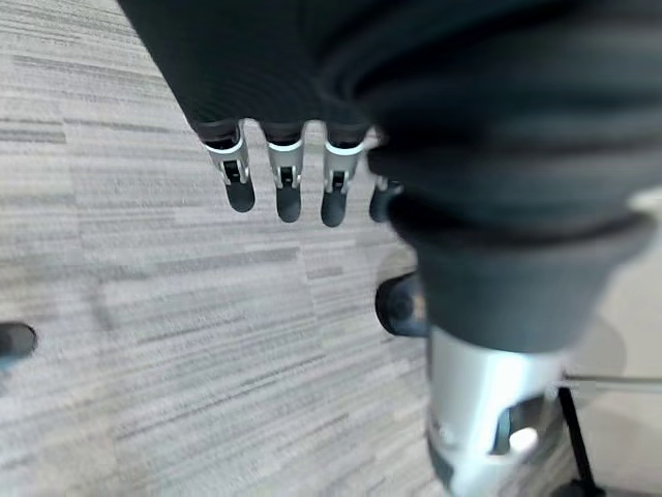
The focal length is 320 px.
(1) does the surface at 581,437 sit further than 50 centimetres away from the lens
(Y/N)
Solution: Y.
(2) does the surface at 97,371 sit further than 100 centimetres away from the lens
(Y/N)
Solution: N.
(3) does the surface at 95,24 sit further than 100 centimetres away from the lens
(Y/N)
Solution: N.
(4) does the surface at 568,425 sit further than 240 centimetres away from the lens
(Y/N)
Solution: N.
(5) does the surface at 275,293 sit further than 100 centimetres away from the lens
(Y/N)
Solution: N.
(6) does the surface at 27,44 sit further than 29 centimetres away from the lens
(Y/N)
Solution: Y.
